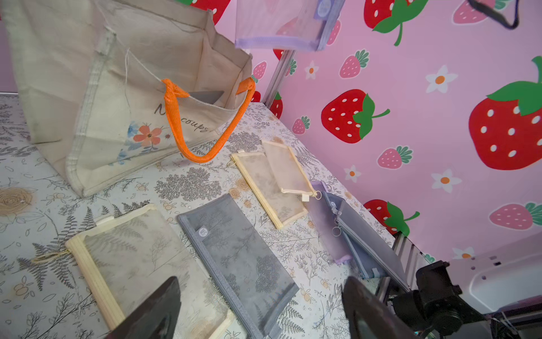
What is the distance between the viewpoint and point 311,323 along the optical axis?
1.074 feet

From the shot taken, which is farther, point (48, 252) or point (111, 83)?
point (48, 252)

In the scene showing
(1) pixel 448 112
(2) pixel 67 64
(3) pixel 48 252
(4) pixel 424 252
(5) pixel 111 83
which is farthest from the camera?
(4) pixel 424 252

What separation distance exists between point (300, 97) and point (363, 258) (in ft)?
1.961

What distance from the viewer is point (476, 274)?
0.304 m

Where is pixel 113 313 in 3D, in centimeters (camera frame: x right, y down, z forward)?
(-18.6, 15.9, 23.3)

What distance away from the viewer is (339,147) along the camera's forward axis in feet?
2.339

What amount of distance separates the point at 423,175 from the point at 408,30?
0.383 m

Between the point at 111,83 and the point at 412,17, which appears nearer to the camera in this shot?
the point at 111,83

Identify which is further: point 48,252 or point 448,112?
point 448,112

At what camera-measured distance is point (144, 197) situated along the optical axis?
0.346 m

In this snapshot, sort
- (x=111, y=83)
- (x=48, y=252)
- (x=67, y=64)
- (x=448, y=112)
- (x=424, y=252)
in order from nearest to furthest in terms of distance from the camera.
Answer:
(x=111, y=83)
(x=48, y=252)
(x=67, y=64)
(x=448, y=112)
(x=424, y=252)

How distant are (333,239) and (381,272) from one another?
12.8cm

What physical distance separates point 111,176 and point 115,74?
191mm

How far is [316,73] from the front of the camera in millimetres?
716

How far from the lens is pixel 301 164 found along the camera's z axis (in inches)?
25.36

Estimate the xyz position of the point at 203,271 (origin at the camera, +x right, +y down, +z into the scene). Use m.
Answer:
(-0.100, 0.147, 0.312)

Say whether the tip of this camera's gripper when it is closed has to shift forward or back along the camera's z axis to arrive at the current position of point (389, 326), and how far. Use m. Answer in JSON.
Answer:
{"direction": "back", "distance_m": 0.033}

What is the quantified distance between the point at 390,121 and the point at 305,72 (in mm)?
359

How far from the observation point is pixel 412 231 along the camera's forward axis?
0.616 meters

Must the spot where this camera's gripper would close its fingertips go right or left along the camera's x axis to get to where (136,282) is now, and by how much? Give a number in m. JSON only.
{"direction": "left", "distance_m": 0.179}

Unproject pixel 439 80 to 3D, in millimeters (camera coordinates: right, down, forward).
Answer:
(464, -236, 503)

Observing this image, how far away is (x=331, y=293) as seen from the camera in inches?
14.96

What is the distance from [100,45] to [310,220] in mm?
472

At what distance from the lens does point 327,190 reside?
575mm

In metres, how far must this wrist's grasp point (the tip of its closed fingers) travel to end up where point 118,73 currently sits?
0.261

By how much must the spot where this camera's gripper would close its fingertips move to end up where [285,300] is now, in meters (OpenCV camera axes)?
(0.036, 0.152, 0.234)
